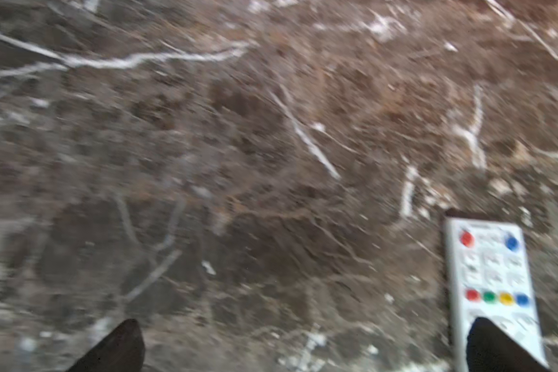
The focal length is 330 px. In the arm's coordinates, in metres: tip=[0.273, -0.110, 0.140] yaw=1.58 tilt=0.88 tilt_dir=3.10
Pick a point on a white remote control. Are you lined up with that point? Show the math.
White remote control: pixel (488, 266)
Where the gripper would land if it went straight down: (287, 318)
Error right in the image ~ 0.131 m
Error up in the image ~ 0.027 m
Image right, in the arm's axes = (cos(yaw), sin(yaw)) = (cos(1.58), sin(1.58)) = (-0.009, 1.000)
Image up, in the arm's axes = (-sin(yaw), cos(yaw)) = (-1.000, -0.009)
Move = error right * image right + error up * image up = 0.131 * (-0.009, 1.000) + 0.027 * (-1.000, -0.009) = (-0.028, 0.131) m
Goal = tip + move = (0.273, -0.110) + (-0.028, 0.131) = (0.245, 0.021) m
Length of the move = sqrt((-0.028)**2 + 0.131**2) = 0.134 m
Lined up (within 0.02 m)? 0.134 >= 0.02, so no
